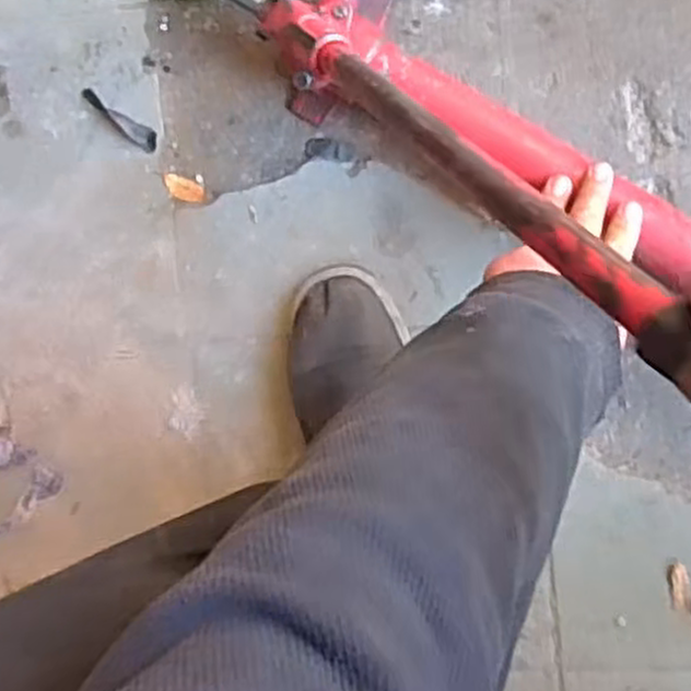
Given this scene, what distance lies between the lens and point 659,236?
60.4 cm

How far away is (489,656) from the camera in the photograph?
0.296 m

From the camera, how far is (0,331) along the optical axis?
81.1cm

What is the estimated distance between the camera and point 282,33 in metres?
0.551

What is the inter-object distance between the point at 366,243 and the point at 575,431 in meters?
0.361

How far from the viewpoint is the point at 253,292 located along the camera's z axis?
0.758m

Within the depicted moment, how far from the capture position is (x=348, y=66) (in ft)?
1.634

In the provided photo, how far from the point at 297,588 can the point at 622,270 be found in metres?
0.170

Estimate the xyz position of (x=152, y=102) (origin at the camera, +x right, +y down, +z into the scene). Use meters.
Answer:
(-0.173, -0.220, 0.741)

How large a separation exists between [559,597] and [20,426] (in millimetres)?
512

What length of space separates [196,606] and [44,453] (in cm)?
61.4

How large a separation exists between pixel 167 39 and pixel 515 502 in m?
0.562

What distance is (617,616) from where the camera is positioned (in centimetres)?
75.7

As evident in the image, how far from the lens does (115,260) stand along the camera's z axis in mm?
775

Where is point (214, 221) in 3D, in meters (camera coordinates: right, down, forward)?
(-0.115, -0.113, 0.750)

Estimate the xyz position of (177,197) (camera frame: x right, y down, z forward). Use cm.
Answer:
(-14.9, -13.5, 75.2)

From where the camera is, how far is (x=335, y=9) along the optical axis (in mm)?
636
